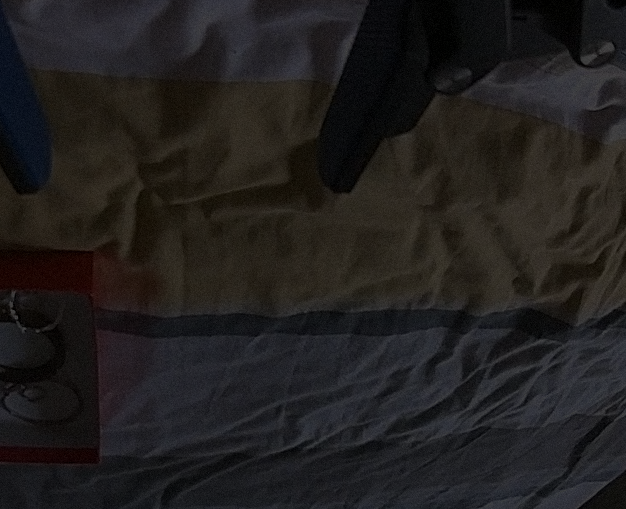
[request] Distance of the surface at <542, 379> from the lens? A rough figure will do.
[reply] 21 inches
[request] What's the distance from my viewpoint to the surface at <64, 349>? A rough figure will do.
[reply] 13 inches
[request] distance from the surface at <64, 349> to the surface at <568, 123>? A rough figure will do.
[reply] 15 inches
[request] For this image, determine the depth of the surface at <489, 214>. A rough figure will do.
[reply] 13 inches
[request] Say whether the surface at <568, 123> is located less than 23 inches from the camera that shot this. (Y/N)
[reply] Y
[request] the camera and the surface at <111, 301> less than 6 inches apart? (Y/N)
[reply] N
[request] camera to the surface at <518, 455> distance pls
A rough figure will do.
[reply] 26 inches
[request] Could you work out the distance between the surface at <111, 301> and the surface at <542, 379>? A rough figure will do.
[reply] 17 inches
